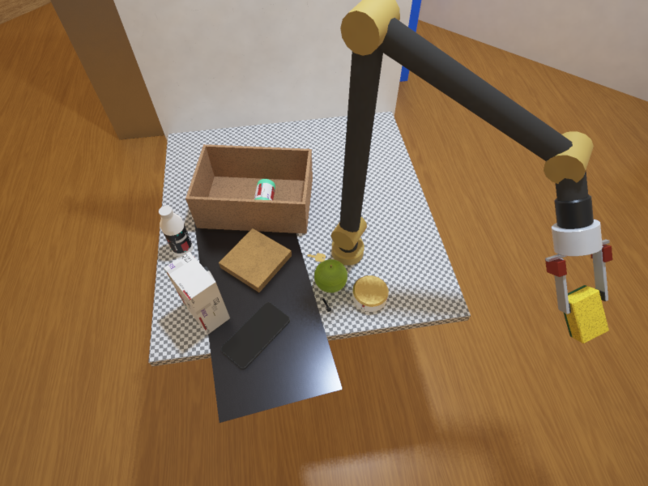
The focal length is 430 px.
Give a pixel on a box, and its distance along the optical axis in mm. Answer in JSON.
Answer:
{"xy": [198, 292], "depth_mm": 873}

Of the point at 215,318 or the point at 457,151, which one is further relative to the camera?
the point at 457,151

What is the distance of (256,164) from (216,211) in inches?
8.09

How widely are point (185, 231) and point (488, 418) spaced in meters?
1.215

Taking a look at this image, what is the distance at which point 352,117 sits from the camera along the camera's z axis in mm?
757

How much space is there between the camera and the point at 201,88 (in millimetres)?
1297

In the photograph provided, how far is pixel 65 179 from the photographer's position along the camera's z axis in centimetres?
221.6

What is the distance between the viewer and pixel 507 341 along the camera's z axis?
5.575ft

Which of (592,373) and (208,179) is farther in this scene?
(592,373)

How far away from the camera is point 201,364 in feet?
5.403

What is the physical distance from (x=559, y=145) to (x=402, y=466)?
1.164 meters

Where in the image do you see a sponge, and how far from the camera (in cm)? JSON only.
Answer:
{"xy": [586, 314], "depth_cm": 80.9}

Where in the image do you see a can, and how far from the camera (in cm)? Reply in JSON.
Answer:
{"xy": [370, 293], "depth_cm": 102.3}

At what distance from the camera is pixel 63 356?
1.667 metres

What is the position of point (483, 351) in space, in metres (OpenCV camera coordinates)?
(0.613, 0.420, 1.674)

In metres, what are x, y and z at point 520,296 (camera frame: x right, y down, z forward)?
(0.820, 0.225, 1.814)

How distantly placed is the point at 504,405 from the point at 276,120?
4.189ft

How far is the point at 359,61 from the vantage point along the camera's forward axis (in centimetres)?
66.8

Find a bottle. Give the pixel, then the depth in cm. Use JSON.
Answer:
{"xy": [175, 232], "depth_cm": 104.8}

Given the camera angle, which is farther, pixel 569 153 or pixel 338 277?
pixel 338 277

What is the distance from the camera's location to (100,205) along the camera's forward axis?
2114 millimetres
